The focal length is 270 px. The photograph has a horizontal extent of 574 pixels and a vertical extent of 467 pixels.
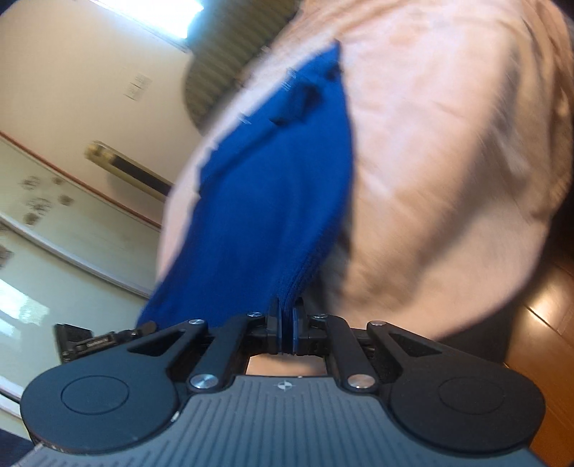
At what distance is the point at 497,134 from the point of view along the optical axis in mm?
155

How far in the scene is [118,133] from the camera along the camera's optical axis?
4.631 ft

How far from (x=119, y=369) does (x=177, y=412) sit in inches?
0.87

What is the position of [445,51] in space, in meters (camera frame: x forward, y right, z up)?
(0.189, 0.171, 0.202)

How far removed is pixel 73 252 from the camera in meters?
0.982

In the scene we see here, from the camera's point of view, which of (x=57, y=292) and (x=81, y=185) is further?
(x=81, y=185)

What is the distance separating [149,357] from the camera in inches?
2.39

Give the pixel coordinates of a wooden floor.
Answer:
(545, 316)

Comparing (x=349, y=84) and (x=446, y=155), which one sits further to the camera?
(x=349, y=84)

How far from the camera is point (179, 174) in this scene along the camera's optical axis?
1703mm

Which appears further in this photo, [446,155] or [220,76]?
[220,76]

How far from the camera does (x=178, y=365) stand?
64 millimetres

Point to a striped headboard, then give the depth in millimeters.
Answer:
(230, 72), 1467 millimeters

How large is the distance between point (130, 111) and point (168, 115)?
275mm

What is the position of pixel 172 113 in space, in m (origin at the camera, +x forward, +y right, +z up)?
(1.500, -0.736, 0.847)

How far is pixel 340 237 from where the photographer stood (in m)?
0.209

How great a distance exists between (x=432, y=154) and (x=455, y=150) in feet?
0.064

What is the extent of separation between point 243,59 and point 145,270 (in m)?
1.445

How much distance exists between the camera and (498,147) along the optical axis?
0.519 ft
